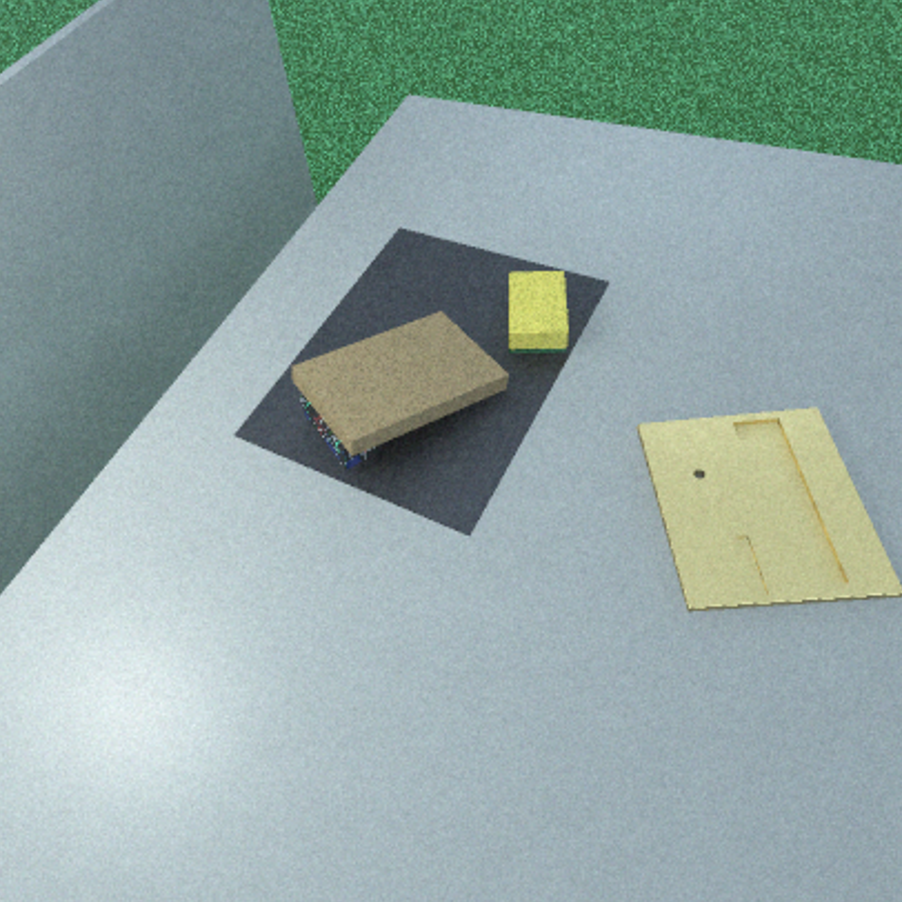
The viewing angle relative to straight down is 35 degrees.
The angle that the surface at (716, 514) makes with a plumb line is 90 degrees.
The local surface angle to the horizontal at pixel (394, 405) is 12 degrees.
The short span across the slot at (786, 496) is 4.4 centimeters.
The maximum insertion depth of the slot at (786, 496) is 0.6 centimeters.
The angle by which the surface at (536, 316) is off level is 0 degrees.
